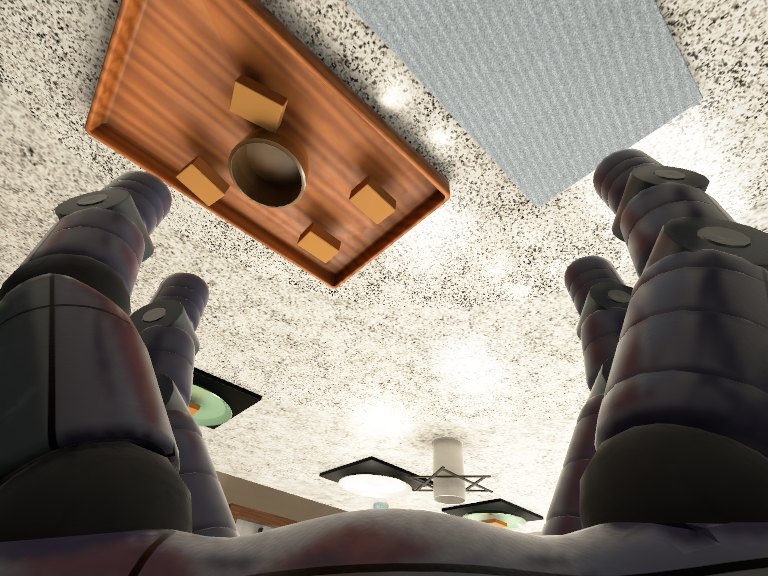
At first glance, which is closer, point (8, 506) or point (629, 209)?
point (8, 506)

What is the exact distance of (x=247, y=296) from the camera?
0.832 meters

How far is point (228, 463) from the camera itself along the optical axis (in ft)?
5.556

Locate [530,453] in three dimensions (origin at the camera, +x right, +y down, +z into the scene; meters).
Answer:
(0.519, 0.587, 1.332)

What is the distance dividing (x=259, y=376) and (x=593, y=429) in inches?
43.31

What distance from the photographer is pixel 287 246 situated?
694mm

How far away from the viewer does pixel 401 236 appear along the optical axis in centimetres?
62.5

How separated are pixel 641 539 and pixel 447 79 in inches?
20.87

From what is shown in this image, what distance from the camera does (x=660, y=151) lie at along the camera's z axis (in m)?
0.527

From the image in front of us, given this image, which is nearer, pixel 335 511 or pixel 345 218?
pixel 345 218

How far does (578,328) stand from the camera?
14.6 cm

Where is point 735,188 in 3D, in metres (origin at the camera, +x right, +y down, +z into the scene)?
(0.522, -0.148, 0.558)

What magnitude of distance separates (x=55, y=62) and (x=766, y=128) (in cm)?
95.2

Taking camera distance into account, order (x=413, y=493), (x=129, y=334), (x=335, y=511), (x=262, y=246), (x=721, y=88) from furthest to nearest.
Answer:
1. (x=335, y=511)
2. (x=413, y=493)
3. (x=262, y=246)
4. (x=721, y=88)
5. (x=129, y=334)

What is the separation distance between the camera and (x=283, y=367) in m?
1.041

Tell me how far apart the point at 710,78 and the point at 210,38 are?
61.5 cm

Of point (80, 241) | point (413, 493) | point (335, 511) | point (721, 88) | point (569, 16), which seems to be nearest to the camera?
point (80, 241)

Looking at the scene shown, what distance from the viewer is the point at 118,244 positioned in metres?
0.097

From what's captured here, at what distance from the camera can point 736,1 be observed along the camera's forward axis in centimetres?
40.5

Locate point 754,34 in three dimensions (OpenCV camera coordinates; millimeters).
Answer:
(418, -286, 424)

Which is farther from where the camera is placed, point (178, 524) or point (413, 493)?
point (413, 493)

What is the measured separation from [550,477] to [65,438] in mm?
1762

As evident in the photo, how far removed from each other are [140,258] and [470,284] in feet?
2.246
